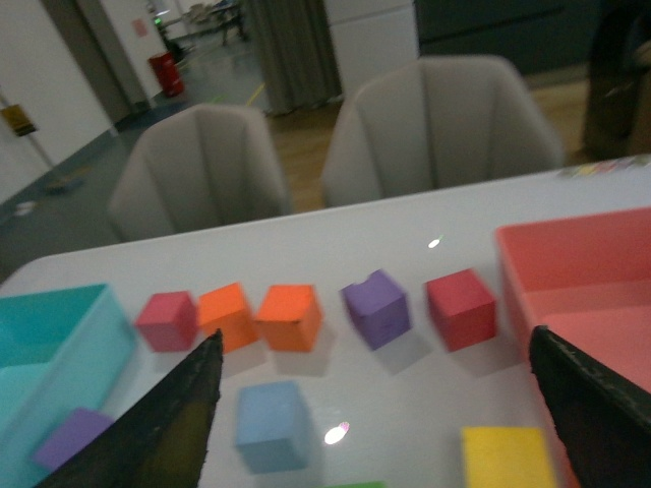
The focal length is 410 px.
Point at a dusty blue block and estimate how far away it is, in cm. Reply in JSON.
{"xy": [272, 436], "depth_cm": 36.6}
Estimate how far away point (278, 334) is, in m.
0.496
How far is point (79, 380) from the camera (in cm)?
48.6
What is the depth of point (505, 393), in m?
0.402
